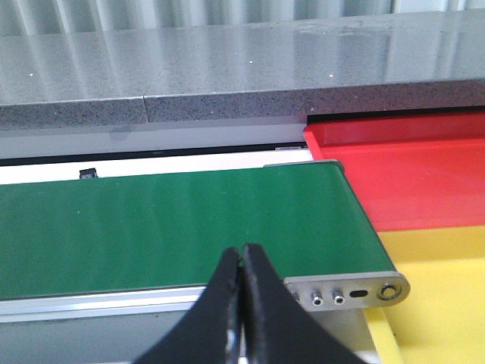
Is the yellow tray near (436, 326) beyond where the jaws end up after a 30 centimetres advance along their pointing direction?
Answer: no
sideways + vertical offset from gripper axis to the yellow tray near (436, 326)
Answer: right by 14.2 centimetres / down by 13.4 centimetres
Relative to the hand, does the red tray near (414, 168) fall on the left or right?
Answer: right
How far must the jaws travel forward to reach the level of the red tray near (414, 168)?
Answer: around 35.6 centimetres
